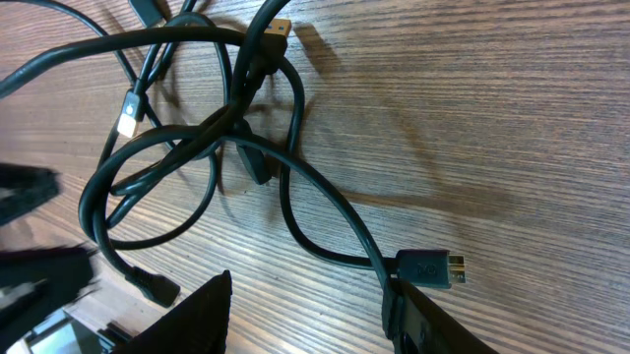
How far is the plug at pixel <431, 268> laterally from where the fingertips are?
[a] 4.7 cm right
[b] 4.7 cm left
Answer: [a]
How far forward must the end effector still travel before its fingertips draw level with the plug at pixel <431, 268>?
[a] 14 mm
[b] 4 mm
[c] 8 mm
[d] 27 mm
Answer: [d]
